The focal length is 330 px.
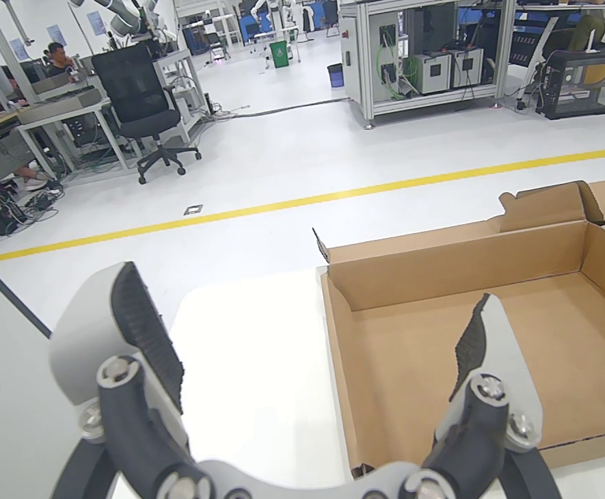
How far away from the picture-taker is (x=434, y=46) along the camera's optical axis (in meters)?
3.045

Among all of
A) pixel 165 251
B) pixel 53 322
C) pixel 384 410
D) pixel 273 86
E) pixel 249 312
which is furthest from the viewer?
pixel 273 86

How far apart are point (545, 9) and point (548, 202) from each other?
2947 mm

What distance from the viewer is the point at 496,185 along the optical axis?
190.6cm

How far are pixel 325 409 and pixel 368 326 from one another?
0.107 meters

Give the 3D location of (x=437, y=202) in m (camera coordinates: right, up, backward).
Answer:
(0.772, 0.266, -1.871)

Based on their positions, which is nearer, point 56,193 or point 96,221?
point 96,221

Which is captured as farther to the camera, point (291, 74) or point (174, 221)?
point (291, 74)

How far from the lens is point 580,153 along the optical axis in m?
2.057

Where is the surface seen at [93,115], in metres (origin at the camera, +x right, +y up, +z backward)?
(-2.150, 1.374, -3.413)

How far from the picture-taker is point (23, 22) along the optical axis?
359.5cm

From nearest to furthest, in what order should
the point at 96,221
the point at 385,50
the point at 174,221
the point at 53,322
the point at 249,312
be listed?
the point at 249,312, the point at 53,322, the point at 174,221, the point at 96,221, the point at 385,50

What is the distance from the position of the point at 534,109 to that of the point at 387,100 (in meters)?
1.244

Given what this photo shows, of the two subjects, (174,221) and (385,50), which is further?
(385,50)

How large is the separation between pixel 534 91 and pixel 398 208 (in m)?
1.981

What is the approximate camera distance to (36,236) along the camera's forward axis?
8.200 ft

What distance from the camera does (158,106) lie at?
295.4 centimetres

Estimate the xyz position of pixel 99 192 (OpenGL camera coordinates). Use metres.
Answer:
(-1.812, 0.510, -2.939)

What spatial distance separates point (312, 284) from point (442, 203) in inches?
64.17

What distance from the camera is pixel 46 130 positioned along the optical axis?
3.247m

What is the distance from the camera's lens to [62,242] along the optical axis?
7.633 ft

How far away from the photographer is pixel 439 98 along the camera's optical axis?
2.884m

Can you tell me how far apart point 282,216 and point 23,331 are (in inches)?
64.09
